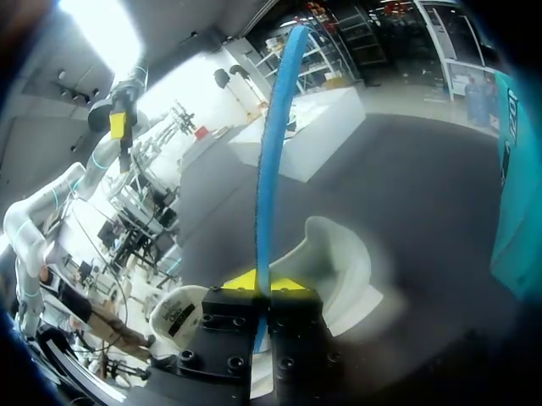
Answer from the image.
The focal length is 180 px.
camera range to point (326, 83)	2.41 m
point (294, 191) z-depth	0.38 m
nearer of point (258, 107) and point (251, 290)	Point (251, 290)
